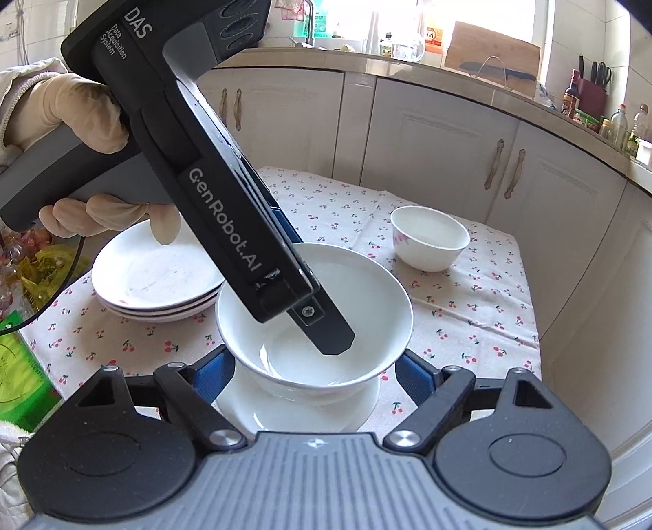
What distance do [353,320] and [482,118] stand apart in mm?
703

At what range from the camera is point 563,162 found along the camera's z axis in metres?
0.530

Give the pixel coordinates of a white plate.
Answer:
(297, 411)

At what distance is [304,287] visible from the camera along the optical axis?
0.084 meters

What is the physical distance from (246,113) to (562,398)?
1263mm

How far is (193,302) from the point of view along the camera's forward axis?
0.839 ft

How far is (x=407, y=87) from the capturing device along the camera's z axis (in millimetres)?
620

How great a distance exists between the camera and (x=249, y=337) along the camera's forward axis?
145 mm

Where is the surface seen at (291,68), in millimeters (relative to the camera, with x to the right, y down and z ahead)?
(-68, -587, 696)

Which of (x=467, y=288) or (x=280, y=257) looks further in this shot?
(x=467, y=288)

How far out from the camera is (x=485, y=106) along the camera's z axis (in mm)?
564

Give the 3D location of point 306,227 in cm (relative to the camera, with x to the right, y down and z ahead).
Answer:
(-1.4, -7.7, 44.8)

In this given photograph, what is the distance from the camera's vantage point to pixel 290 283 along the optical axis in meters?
0.083

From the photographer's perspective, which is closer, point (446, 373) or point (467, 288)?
point (446, 373)

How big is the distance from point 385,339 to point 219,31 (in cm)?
16.8

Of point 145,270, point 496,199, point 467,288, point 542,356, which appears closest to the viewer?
point 145,270

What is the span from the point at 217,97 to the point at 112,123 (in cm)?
96.0

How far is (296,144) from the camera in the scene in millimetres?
839
